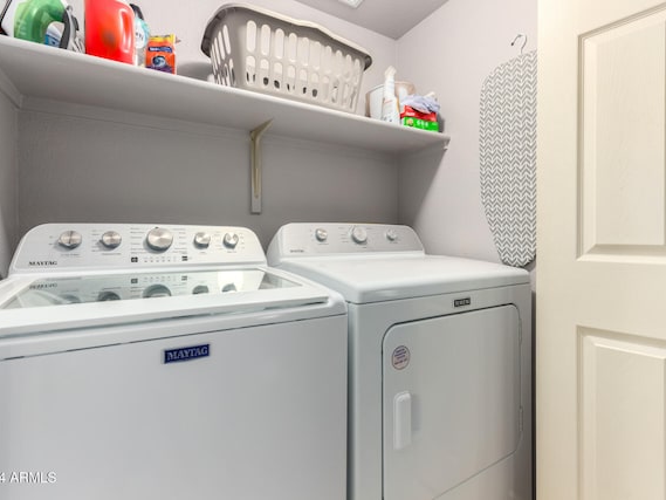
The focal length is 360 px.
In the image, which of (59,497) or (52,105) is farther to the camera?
(52,105)

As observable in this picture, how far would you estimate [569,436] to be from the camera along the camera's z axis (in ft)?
3.57

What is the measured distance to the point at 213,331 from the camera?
0.78 meters

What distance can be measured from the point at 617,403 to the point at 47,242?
5.79 ft

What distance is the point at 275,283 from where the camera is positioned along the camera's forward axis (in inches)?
41.8

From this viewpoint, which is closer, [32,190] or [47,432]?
[47,432]

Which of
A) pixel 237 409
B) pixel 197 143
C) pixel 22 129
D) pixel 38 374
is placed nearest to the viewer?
pixel 38 374

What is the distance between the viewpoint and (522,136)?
4.76ft

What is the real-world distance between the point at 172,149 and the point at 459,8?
1.51 metres

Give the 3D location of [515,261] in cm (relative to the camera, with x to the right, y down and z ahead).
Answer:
(77, 5, 149)

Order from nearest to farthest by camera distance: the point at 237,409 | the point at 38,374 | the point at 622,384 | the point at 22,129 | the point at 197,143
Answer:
the point at 38,374 < the point at 237,409 < the point at 622,384 < the point at 22,129 < the point at 197,143

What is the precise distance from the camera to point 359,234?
1.71 meters

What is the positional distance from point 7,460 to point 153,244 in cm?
76

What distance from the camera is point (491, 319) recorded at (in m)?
1.21

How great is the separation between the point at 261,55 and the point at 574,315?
1392 mm

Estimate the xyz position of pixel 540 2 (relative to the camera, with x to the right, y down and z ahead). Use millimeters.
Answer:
(656, -781, 1117)

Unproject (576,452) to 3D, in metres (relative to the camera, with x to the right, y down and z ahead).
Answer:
(0.74, 0.62, 1.07)

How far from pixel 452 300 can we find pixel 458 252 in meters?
0.73

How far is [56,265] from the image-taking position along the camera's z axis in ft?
3.80

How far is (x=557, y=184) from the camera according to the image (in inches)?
42.8

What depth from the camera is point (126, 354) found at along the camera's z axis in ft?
2.32

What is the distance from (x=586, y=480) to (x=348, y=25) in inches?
88.2
